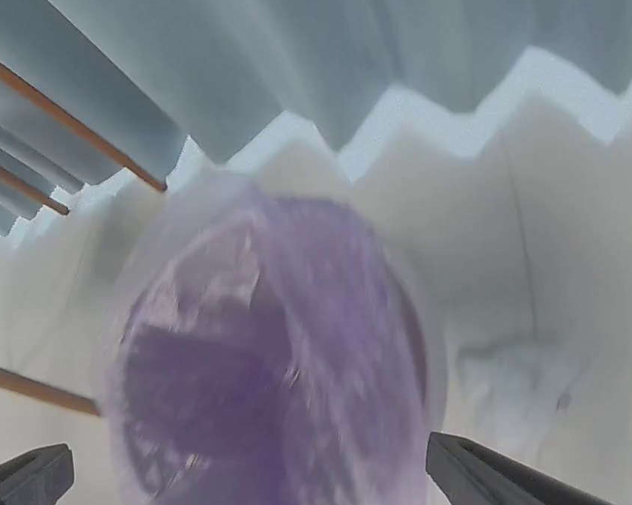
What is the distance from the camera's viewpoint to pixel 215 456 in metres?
0.22

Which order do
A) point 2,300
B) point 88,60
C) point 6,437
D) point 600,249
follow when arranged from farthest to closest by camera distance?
point 2,300, point 6,437, point 88,60, point 600,249

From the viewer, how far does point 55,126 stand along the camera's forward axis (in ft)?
1.99

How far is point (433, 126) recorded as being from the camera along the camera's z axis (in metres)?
0.53

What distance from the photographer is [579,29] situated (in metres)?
0.39

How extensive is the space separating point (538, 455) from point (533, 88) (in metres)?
0.46

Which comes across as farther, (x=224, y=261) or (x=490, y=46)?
(x=490, y=46)

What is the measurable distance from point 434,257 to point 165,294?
1.036ft

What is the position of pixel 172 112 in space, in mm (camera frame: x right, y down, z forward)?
(-205, -207, 523)

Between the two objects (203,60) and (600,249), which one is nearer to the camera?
(600,249)

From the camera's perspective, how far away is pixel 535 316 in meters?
0.39

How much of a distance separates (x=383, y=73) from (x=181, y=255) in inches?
16.01

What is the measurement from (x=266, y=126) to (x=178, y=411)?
20.04 inches

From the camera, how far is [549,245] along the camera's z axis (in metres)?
0.41

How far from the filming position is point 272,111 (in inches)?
24.25

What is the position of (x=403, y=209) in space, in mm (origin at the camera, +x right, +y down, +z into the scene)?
(113, -55, 501)

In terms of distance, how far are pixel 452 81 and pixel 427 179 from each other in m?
0.13

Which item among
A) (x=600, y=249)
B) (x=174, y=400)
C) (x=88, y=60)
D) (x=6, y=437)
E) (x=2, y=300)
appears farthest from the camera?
(x=2, y=300)

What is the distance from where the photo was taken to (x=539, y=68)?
0.50 meters

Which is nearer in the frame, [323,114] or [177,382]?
[177,382]

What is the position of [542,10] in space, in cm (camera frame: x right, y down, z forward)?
(29.4, -30.1, 41.3)

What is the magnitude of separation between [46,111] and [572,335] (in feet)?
2.44

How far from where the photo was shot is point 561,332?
14.60 inches
